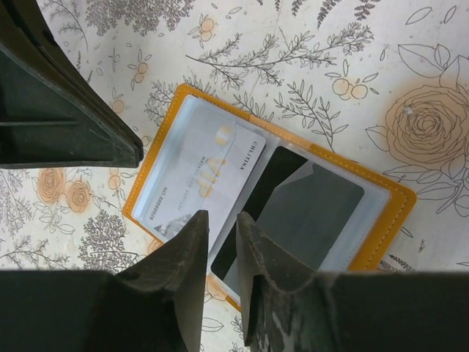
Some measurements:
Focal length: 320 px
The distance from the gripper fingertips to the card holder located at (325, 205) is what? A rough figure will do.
The card holder located at (325, 205) is 5 cm away.
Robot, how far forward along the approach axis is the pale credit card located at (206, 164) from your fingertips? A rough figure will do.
Around 5 cm forward.
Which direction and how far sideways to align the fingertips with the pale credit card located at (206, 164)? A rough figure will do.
I'd say 1 cm to the left.
